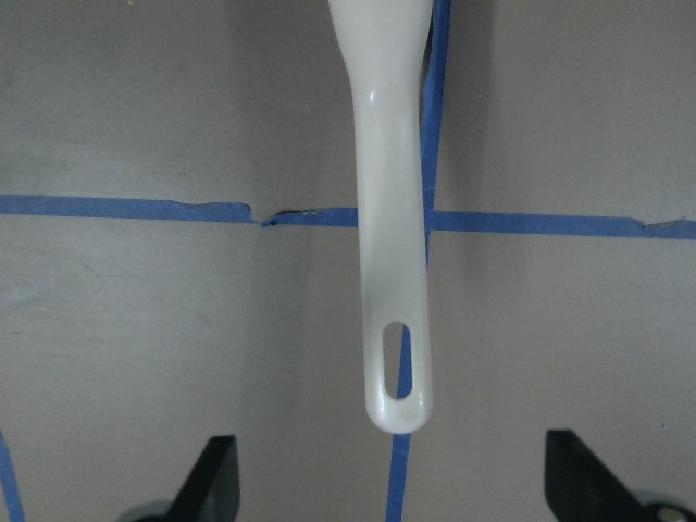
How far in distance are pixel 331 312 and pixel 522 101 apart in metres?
0.14

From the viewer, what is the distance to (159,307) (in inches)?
10.46

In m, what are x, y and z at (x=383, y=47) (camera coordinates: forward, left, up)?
(0.169, -0.011, 0.072)

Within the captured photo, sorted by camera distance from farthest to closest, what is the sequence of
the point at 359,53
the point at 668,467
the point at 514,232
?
the point at 668,467, the point at 514,232, the point at 359,53

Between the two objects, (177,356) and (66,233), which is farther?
(177,356)

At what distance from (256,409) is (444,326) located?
0.12 meters

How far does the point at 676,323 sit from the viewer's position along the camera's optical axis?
0.26m

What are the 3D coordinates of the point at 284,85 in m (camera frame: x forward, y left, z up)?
(0.227, 0.029, 0.080)

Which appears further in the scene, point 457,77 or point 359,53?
point 457,77

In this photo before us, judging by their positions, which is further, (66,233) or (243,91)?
(66,233)

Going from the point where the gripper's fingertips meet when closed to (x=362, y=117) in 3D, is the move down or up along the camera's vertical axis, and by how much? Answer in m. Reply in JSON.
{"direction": "up", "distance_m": 0.107}

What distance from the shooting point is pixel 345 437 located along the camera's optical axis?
0.960ft

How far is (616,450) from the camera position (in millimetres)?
292

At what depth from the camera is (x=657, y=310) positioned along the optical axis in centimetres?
26.2

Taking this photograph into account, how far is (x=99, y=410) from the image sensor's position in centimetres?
28.9

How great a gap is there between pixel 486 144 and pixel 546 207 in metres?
0.04

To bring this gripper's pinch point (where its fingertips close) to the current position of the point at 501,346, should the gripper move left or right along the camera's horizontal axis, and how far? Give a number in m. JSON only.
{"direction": "right", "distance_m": 0.069}

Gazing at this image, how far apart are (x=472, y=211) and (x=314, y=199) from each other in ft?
0.25

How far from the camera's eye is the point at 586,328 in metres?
0.27

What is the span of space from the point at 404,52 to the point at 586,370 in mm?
200

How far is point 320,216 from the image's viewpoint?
248mm

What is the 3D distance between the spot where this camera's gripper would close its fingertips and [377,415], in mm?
19

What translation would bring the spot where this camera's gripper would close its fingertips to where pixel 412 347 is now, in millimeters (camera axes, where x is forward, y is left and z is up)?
(19, -10, 28)

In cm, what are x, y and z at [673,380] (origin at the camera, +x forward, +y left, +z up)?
(27.6, -17.8, -6.4)

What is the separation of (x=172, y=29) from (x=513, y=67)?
0.15 meters

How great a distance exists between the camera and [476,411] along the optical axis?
28.5 cm

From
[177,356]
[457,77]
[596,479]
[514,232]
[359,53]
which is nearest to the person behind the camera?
[596,479]
